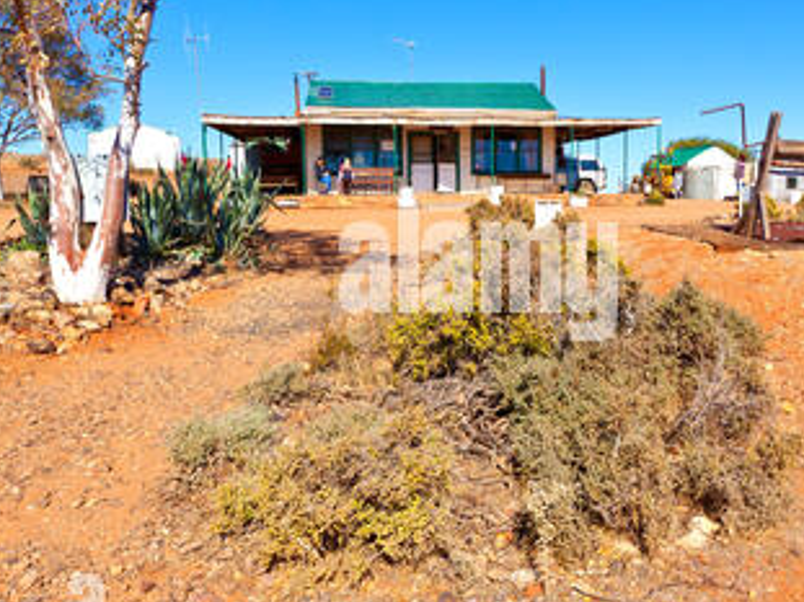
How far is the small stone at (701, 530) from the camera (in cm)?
268.2
